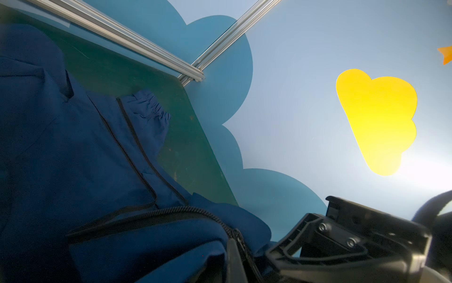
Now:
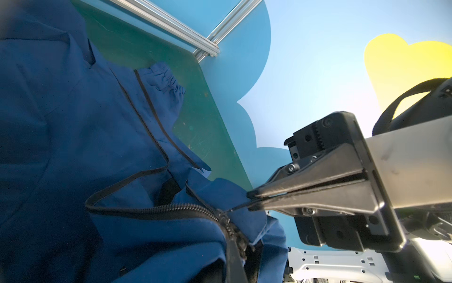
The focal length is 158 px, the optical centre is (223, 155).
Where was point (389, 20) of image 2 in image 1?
[353, 57]
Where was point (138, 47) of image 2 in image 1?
[121, 74]
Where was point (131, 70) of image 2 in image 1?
[114, 99]
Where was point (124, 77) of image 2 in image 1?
[106, 106]
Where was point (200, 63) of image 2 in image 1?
[185, 87]
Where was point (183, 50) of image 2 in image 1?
[168, 75]
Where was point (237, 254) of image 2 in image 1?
on the gripper
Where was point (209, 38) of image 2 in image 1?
[194, 65]
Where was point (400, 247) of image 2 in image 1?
moved
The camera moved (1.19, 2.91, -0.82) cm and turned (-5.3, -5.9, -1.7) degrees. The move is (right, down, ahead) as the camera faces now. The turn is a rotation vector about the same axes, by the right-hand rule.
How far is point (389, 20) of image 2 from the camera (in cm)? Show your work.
In image 1: (353, 57)
Lens distortion: small, but non-square pixels can throw off triangulation
Estimated depth ~ 43.7 cm
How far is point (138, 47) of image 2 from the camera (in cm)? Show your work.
In image 1: (121, 74)
Lens distortion: small, but non-square pixels can throw off triangulation
Estimated depth ~ 43.9 cm
